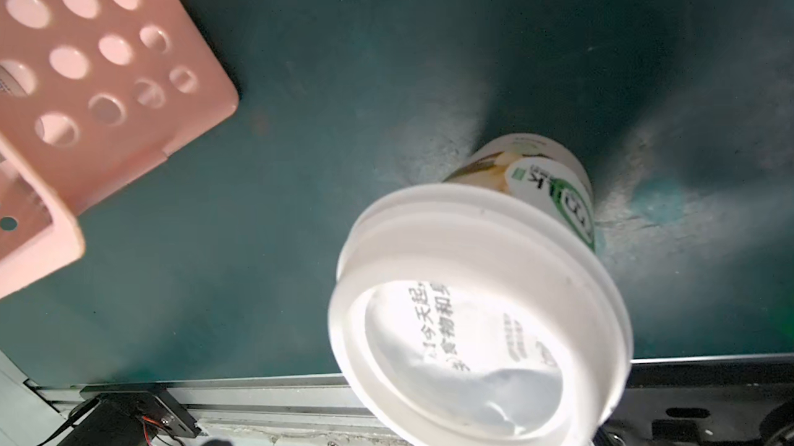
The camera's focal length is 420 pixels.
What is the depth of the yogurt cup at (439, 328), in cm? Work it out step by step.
Physical span ≈ 6.2 cm
Edges: (336, 358), (611, 280)
Span in the image = √((611 - 336)² + (358 - 280)²) = 286 px
Distance from the camera = focal length · physical span / span in the image = 420 · 6.2 / 286 = 9.1 cm
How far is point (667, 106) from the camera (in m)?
0.119
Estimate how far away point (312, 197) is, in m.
0.191
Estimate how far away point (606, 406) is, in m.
0.085
